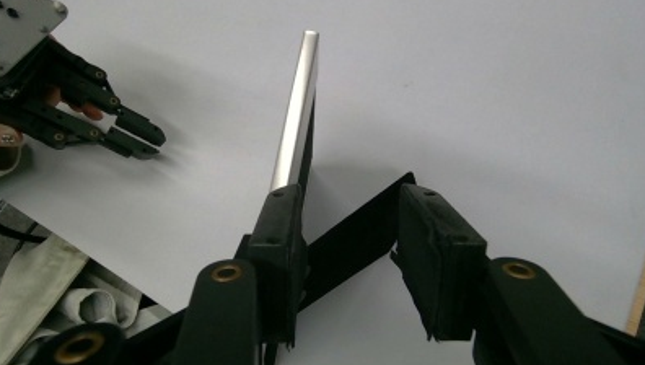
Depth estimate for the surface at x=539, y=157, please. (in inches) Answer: About 10.6 inches from the camera.
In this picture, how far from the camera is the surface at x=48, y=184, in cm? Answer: 34.5 centimetres from the camera.
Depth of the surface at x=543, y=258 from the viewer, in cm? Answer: I'd say 24.6 centimetres.
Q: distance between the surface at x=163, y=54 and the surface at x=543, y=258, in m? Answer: About 0.394 metres, straight-line.
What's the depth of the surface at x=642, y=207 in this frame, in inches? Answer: 9.7 inches.
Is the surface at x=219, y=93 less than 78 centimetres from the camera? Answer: Yes
